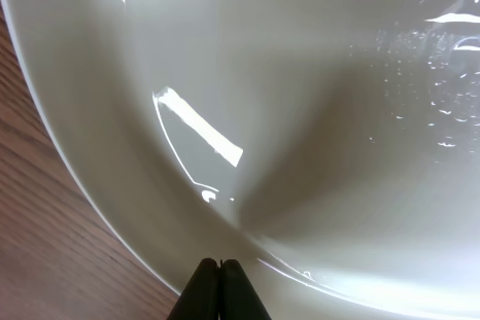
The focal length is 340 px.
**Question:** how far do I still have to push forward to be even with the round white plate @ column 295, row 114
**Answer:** around 0.014 metres

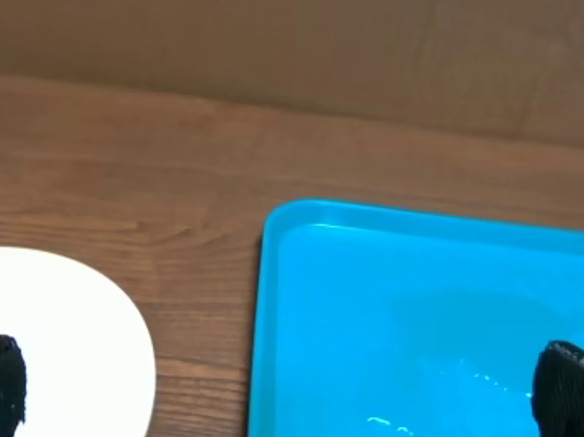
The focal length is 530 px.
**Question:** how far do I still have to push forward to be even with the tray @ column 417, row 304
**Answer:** around 0.211 metres

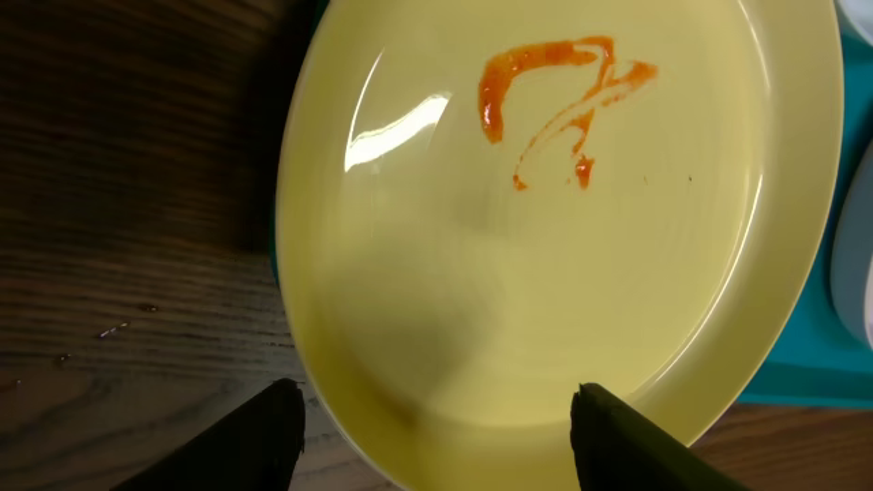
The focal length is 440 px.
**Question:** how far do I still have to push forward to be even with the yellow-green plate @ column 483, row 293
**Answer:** around 0.043 metres

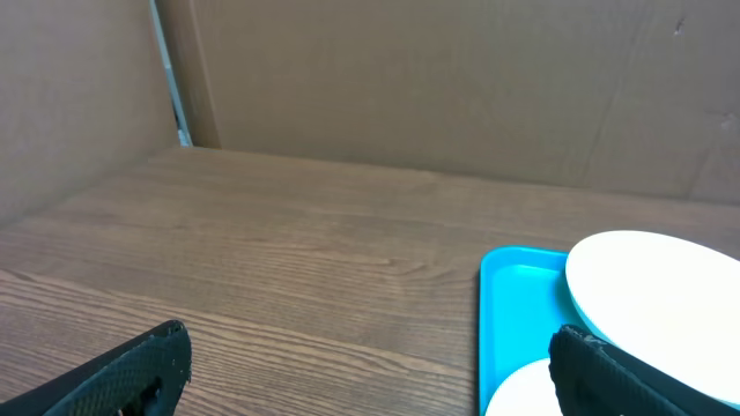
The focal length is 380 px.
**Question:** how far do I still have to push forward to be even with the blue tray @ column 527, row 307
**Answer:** around 0.196 metres

